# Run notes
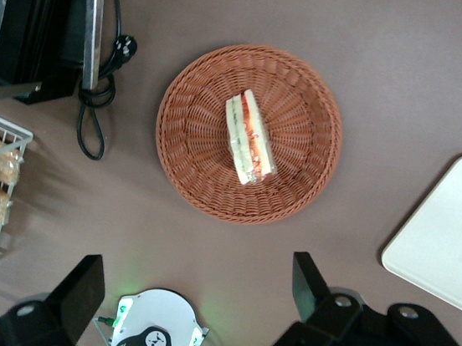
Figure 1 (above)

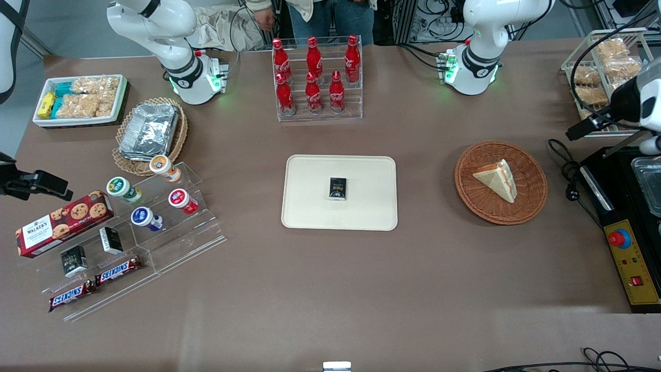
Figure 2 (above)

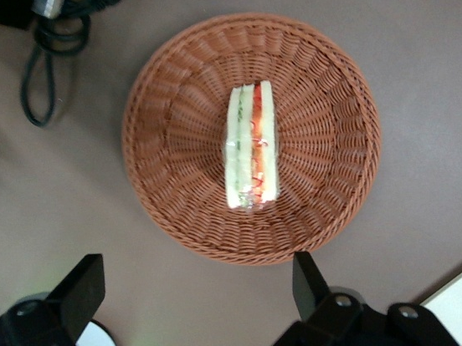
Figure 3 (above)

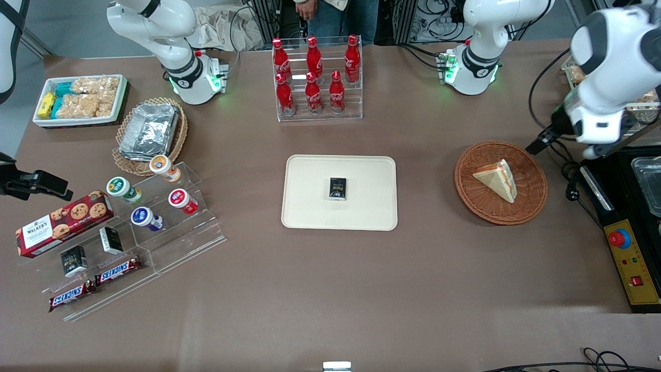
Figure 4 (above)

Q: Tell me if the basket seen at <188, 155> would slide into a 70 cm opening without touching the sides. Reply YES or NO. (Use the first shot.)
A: YES
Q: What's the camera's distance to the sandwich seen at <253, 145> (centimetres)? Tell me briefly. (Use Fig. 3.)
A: Around 32.8 cm.
